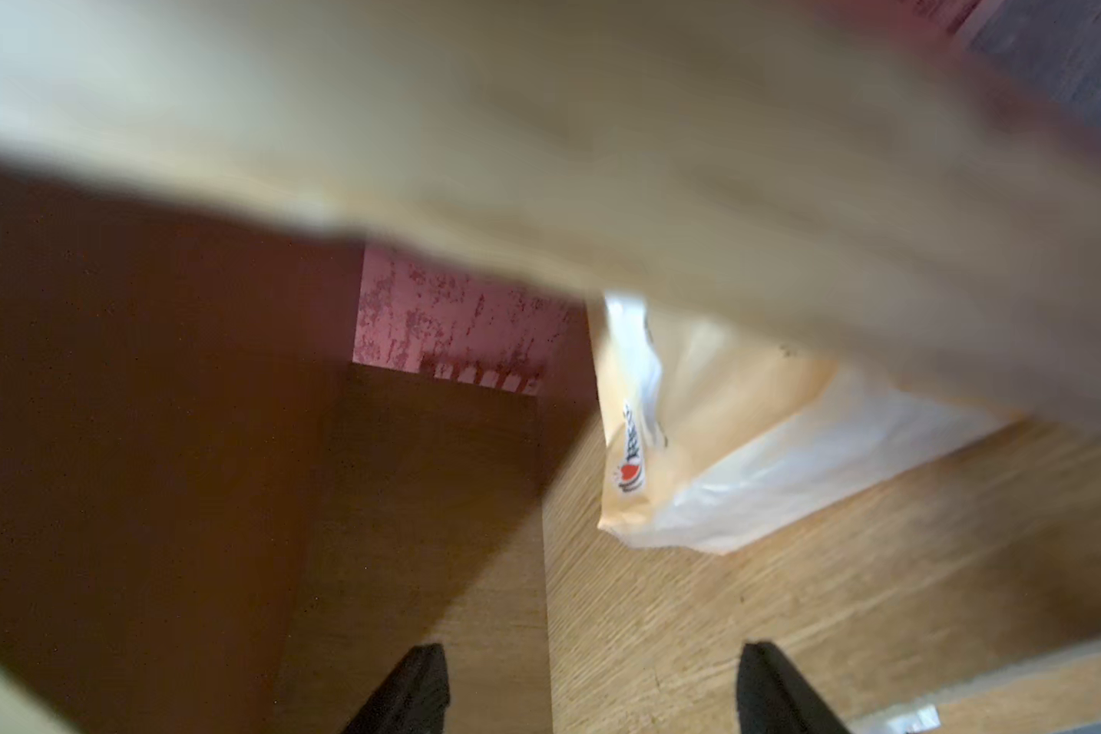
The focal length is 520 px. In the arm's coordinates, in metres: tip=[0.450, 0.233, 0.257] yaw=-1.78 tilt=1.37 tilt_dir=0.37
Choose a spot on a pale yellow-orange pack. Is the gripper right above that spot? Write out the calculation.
Pale yellow-orange pack: pixel (695, 426)
Where the gripper would land: (885, 680)
Offset right in the image ≈ 0.009 m, ignoring height (the point only appears left of the landing spot because of the viewpoint)
Offset up in the image ≈ 0.047 m
Image right, in the arm's axes = (cos(yaw), sin(yaw)) = (cos(-1.78), sin(-1.78)) = (-0.208, -0.978)
Image up, in the arm's axes = (-sin(yaw), cos(yaw)) = (0.978, -0.208)
Move = offset right × image right + offset up × image up = 0.009 × (-0.208, -0.978) + 0.047 × (0.978, -0.208) = (0.044, -0.019) m
New position = tip + move = (0.450, 0.233) + (0.044, -0.019) = (0.494, 0.214) m
Distance to move = √(0.044² + (-0.019)²) = 0.048 m
Lined up (within 0.02 m)? 0.048 ≥ 0.02, so no
